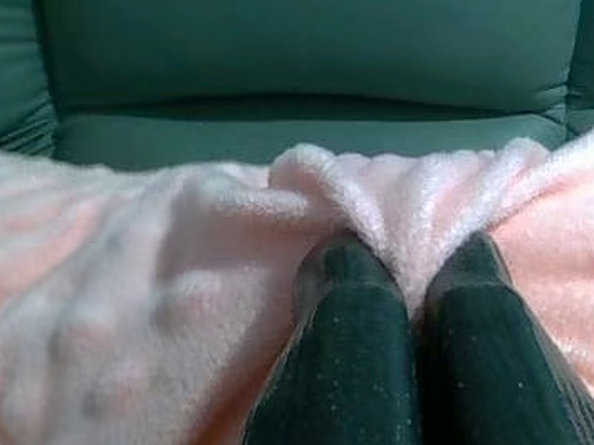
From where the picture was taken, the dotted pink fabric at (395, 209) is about 9.7 cm away.
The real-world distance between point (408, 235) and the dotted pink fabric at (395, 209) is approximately 0.7 cm.
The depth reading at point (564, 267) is 10.8 cm.
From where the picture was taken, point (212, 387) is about 10.1 cm away.
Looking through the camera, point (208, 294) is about 11.4 cm away.
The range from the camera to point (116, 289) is 13.2 cm.
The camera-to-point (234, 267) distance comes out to 11.5 cm.
